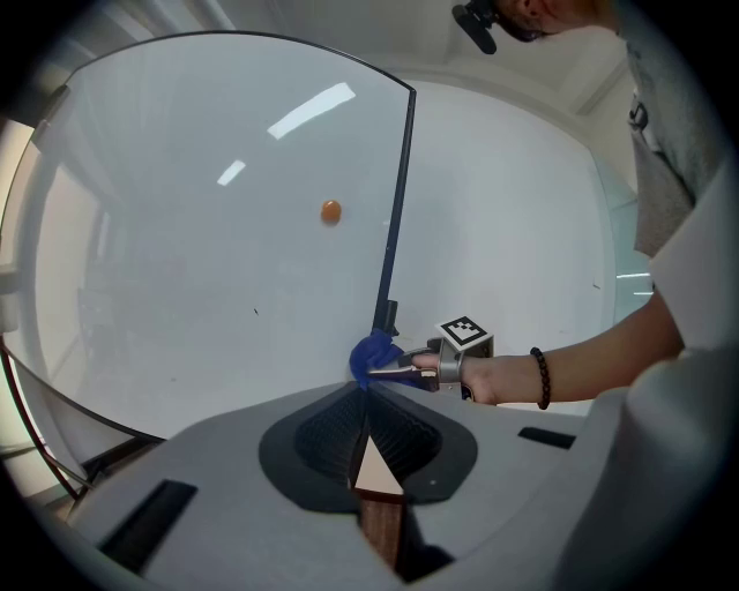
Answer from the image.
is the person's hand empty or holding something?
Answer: it's holding a gripper-like tool with a marker cube on it.
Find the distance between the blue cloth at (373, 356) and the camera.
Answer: 10.8 inches
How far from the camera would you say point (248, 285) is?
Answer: 8.2 inches
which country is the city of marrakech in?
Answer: marrakech is in morocco.
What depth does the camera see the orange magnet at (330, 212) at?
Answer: 9.8 inches
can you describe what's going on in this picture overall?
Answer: a fisheye view looks out over a gripper at a glossy white board with a dark frame, with a small round orange thing on it. on the right a person reaches in with a handheld tool, next to something bunched up and blue near the frame's edge.
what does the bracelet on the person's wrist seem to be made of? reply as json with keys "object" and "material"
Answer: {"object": "bracelet", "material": "dark round beads"}
